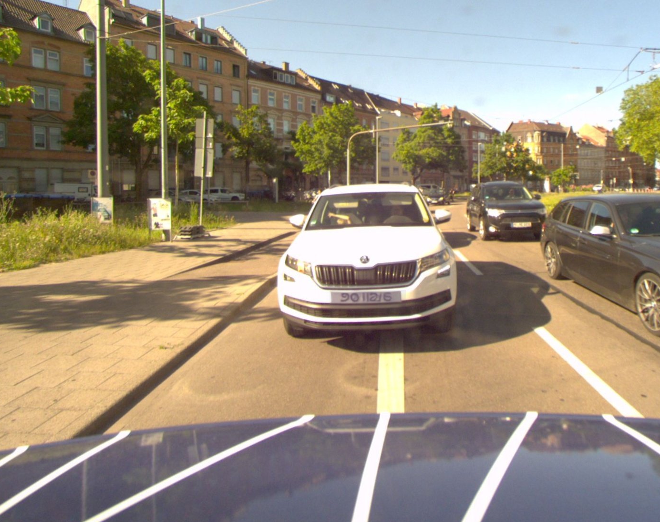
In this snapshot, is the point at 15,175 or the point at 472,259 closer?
the point at 472,259

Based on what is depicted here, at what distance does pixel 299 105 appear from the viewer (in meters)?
61.5

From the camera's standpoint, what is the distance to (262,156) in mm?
37882

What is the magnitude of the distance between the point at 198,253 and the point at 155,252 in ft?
3.85

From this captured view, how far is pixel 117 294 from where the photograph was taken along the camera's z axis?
764 centimetres

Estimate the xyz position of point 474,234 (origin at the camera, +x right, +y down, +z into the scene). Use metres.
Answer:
(5.00, -0.90, 14.24)

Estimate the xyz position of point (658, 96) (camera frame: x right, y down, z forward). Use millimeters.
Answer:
(43615, -21269, 49476)

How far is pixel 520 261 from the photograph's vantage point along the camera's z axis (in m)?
9.21

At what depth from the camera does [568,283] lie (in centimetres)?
617

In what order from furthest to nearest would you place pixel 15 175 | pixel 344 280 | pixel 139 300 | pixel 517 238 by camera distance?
pixel 15 175 > pixel 517 238 > pixel 139 300 > pixel 344 280

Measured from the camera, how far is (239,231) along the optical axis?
57.7ft

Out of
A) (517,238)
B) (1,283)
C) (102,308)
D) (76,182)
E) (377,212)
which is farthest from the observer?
(76,182)

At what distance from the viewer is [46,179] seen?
42.8 meters

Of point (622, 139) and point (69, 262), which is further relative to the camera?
point (622, 139)

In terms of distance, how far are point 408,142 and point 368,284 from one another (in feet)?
190

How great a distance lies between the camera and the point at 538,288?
6799 mm

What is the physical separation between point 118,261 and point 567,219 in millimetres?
9323

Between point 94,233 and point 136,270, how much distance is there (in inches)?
108

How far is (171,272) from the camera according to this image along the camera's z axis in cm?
949

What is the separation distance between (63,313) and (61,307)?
0.36 meters

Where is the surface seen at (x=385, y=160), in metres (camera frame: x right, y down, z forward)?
(10.61, -18.23, 76.60)

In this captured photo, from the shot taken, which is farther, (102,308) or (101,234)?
(101,234)

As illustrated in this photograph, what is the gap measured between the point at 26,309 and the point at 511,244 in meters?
10.5
